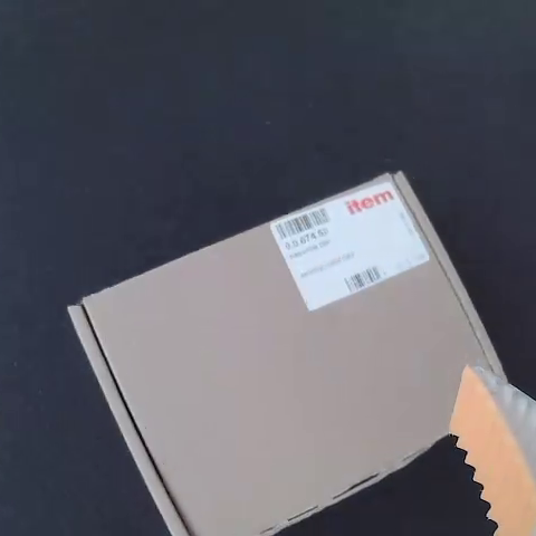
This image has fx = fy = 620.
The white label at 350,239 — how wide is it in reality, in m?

0.045 metres

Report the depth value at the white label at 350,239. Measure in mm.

281 millimetres

